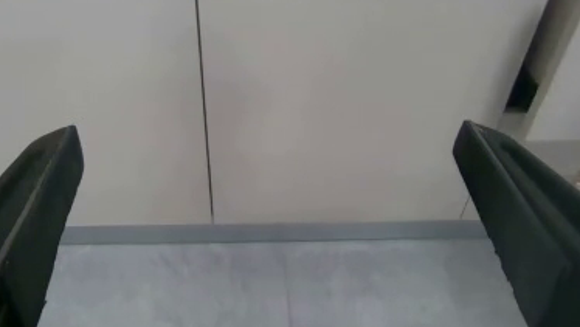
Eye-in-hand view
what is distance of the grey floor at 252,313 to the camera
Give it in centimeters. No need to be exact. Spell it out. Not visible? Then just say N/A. Eighty-eight centimetres.
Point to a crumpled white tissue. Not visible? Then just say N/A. N/A
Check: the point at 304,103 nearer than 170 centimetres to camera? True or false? True.
